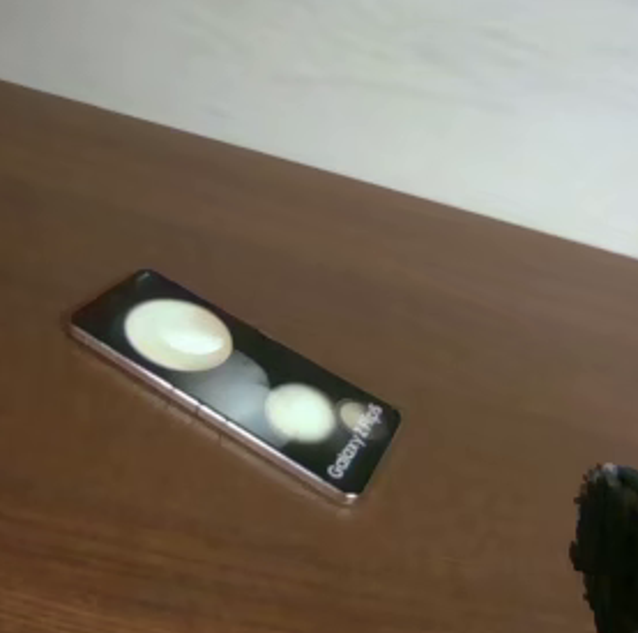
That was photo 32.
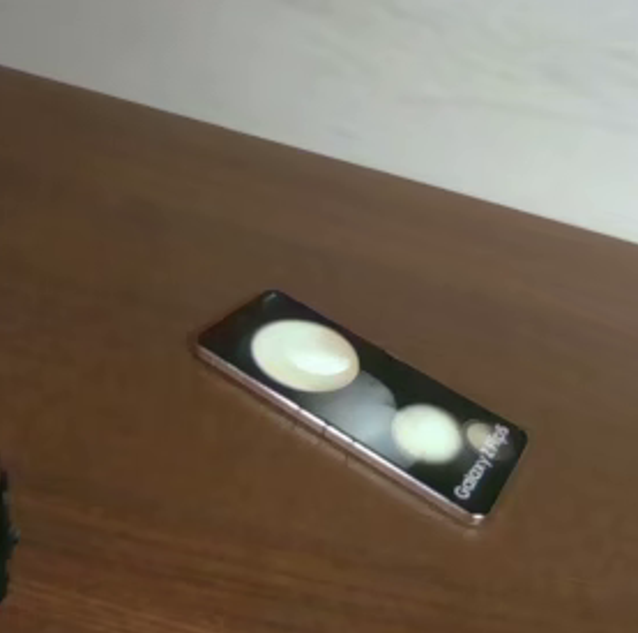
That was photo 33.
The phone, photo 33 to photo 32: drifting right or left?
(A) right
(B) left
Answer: B
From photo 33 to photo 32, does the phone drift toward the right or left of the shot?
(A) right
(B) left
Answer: B
